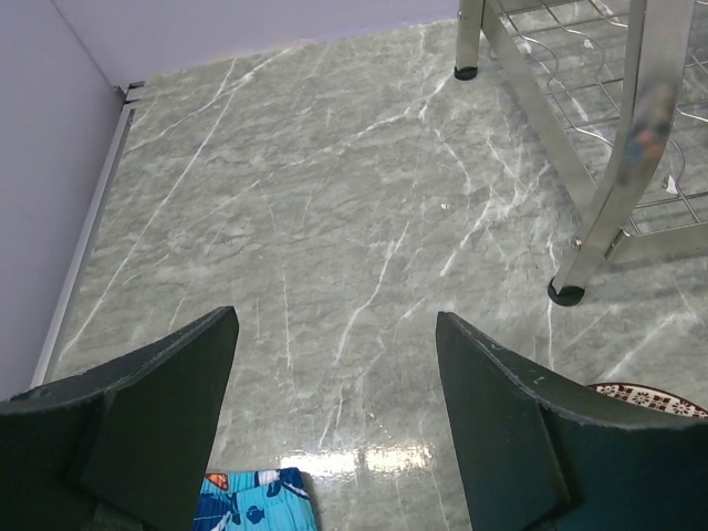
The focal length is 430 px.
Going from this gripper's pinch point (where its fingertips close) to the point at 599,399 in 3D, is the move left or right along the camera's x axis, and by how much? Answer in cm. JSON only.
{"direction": "right", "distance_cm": 4.9}

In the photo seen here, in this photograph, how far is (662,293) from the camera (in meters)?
0.296

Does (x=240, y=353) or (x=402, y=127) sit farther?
(x=402, y=127)

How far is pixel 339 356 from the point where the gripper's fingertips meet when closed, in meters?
0.166

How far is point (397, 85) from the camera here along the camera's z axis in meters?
0.451

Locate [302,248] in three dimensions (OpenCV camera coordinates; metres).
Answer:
(-0.042, -0.017, 0.363)

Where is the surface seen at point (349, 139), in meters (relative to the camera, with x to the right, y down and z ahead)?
(-0.003, -0.125, 0.421)

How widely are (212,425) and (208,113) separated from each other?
0.430 metres

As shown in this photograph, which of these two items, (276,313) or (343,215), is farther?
(343,215)

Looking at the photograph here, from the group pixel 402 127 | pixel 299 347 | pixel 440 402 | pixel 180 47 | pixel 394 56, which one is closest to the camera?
pixel 440 402

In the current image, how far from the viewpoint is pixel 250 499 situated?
0.252 m

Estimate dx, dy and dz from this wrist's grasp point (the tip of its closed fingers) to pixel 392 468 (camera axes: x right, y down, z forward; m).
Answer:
(0.030, 0.106, 0.117)

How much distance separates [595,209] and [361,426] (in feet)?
0.622

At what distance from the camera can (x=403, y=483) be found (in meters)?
0.261

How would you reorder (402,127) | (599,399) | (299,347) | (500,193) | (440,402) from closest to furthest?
(599,399) → (440,402) → (299,347) → (500,193) → (402,127)

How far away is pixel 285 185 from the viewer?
40.3 centimetres

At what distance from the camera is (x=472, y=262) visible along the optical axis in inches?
13.04

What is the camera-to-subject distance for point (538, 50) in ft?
1.464

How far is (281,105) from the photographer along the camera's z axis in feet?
1.525

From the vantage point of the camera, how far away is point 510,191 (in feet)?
1.179

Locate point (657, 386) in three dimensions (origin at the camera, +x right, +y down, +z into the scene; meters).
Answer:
(0.190, 0.074, 0.266)

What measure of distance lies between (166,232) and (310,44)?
290 mm

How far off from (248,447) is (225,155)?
285 millimetres

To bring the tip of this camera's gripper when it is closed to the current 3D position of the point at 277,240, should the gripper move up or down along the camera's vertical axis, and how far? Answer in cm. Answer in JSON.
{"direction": "up", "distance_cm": 4.1}

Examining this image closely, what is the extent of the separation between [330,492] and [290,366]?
3.44 inches

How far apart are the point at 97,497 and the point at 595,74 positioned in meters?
0.496
